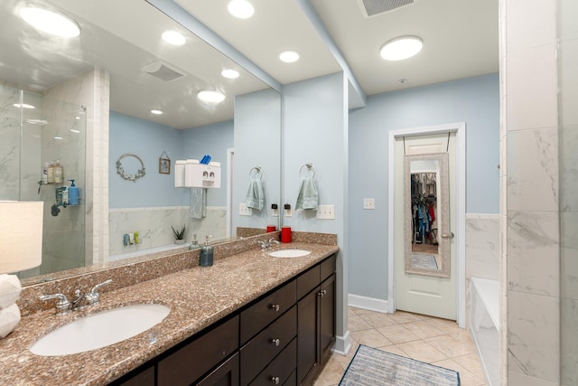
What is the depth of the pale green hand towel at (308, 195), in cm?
236.9
